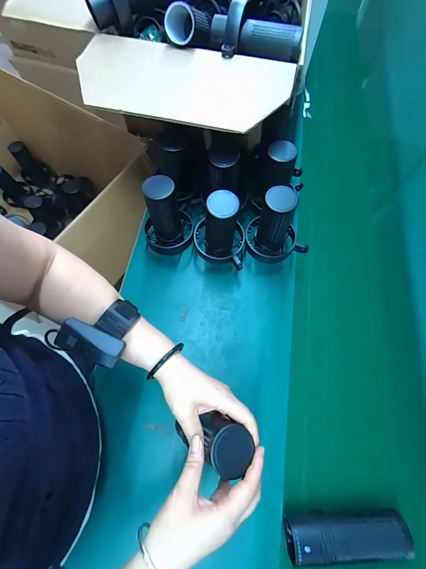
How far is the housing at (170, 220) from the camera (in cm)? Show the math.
Edges: (164, 175), (169, 256)
True size ≈ 15.2 cm
Size in pixels = √((169 − 164)² + (256 − 175)²) = 81 px
Focal length ≈ 270 px
Depth = focal length × true size ÷ size in pixels = 270 × 15.2 ÷ 81 = 50.7 cm
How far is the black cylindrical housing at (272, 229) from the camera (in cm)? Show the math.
Edges: (276, 186), (276, 262)
True size ≈ 14.0 cm
Size in pixels = 262 − 186 = 76 px
Depth = focal length × true size ÷ size in pixels = 270 × 14.0 ÷ 76 = 49.7 cm
